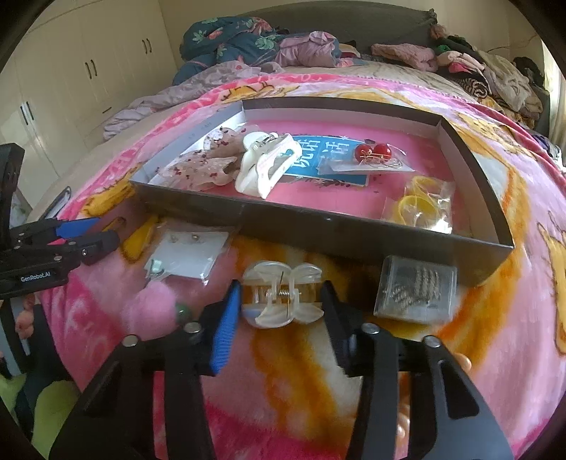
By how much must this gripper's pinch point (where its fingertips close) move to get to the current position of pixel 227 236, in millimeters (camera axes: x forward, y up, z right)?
(10, 34, -36)

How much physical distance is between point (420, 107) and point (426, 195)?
351mm

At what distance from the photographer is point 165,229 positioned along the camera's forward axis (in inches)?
6.83

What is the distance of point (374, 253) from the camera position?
0.366 ft

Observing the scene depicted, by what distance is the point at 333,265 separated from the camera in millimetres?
130

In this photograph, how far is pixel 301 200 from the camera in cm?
16.6

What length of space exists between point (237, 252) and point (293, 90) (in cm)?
46.1

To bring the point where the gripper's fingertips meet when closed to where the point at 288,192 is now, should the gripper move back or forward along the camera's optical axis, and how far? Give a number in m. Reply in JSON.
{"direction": "forward", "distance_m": 0.045}

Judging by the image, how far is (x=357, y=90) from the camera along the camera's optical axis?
0.405 m

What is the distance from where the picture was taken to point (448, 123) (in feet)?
0.581

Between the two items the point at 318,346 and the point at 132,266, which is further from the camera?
the point at 132,266

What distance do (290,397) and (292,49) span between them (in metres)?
1.394

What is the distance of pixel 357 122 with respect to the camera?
0.254 meters

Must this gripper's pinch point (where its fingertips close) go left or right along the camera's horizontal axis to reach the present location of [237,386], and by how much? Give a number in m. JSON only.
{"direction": "left", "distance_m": 0.025}

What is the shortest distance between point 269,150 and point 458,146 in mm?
196

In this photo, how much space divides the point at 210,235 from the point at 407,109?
0.910 ft

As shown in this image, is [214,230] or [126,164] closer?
[214,230]

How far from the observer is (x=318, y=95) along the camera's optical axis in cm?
38.2

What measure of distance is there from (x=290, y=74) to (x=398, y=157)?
57.7 cm

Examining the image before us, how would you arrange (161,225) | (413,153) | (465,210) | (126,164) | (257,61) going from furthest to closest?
1. (257,61)
2. (126,164)
3. (413,153)
4. (161,225)
5. (465,210)

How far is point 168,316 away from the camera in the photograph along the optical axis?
10.5 centimetres

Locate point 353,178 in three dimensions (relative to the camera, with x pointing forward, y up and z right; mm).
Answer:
(175, 46, 62)

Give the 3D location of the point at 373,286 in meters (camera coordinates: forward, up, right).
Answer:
(0.118, -0.032, 0.055)

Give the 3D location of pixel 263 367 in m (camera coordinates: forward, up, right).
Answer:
(0.101, -0.073, -0.010)

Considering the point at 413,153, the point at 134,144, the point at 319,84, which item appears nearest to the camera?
the point at 413,153

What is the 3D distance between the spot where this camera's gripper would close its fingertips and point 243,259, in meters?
0.034

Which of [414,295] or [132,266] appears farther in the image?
[132,266]
